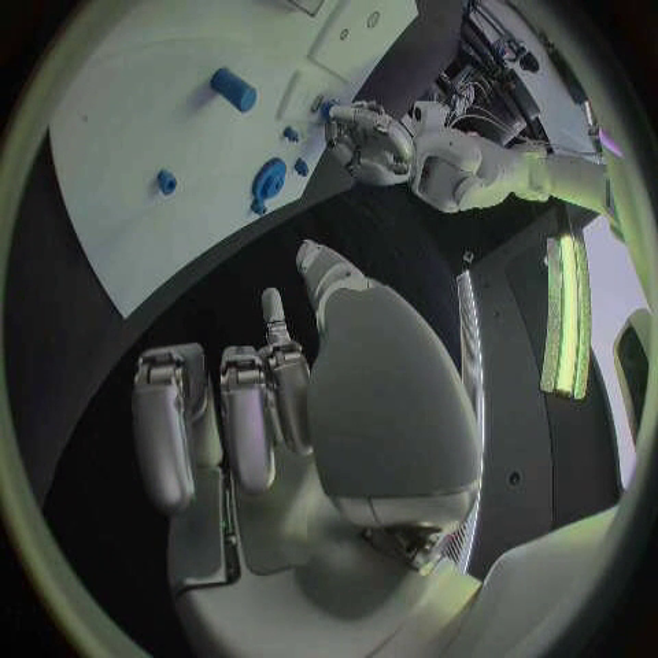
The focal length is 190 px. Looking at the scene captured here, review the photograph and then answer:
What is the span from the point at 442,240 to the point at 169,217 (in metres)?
2.772

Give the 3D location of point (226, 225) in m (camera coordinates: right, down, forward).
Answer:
(-0.147, -0.126, 0.241)

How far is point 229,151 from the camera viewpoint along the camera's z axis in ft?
0.474

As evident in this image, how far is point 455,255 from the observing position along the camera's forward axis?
2083 mm

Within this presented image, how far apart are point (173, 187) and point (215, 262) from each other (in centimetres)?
22.0

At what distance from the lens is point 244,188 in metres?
0.215

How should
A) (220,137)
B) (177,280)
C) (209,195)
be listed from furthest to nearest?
(177,280)
(209,195)
(220,137)

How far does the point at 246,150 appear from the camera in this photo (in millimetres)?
163

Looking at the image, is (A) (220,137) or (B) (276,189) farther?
(B) (276,189)

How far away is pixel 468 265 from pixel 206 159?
2.911 m

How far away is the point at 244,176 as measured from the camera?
19.6cm

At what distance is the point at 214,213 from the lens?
19.7 centimetres

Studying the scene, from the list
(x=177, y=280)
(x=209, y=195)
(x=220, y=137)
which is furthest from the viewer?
(x=177, y=280)

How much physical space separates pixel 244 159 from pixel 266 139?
35 millimetres

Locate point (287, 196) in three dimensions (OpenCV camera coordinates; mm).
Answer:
(-75, -218, 340)

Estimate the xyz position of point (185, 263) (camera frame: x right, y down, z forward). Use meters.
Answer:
(-0.194, -0.073, 0.211)

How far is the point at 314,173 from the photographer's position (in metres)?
0.361

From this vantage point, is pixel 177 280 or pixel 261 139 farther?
pixel 177 280

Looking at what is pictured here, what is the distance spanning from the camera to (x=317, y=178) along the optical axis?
1.295ft

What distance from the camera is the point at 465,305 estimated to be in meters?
1.832

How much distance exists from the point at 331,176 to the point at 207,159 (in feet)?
1.318

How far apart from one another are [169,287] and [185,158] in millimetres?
170
